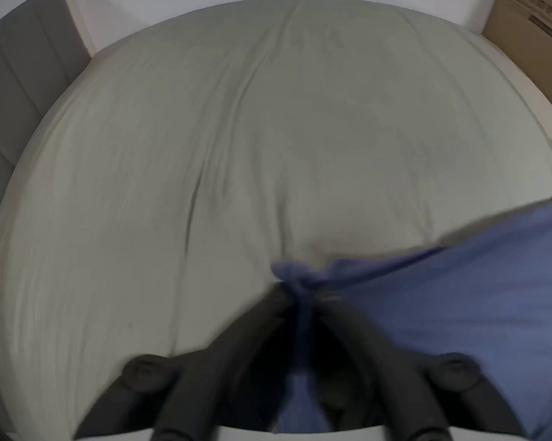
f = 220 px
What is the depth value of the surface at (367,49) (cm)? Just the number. 22.5
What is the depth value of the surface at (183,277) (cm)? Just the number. 13.0
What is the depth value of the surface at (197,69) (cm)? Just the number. 23.4
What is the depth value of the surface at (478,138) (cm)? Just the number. 14.7
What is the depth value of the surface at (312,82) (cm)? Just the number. 19.4
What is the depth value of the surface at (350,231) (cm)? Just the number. 13.0
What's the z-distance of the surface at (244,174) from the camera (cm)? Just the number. 15.5
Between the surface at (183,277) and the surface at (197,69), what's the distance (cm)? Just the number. 26.4
